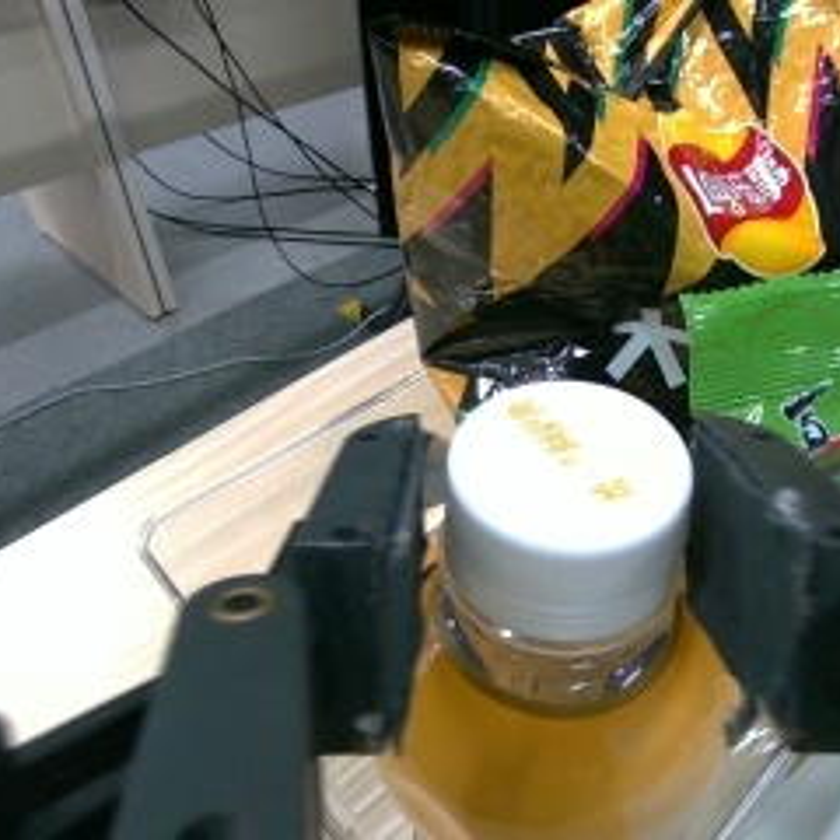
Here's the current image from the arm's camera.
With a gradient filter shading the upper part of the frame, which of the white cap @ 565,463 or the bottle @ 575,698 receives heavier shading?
the white cap

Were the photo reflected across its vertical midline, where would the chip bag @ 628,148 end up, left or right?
left

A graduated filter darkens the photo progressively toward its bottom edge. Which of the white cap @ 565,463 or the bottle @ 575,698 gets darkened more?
the bottle

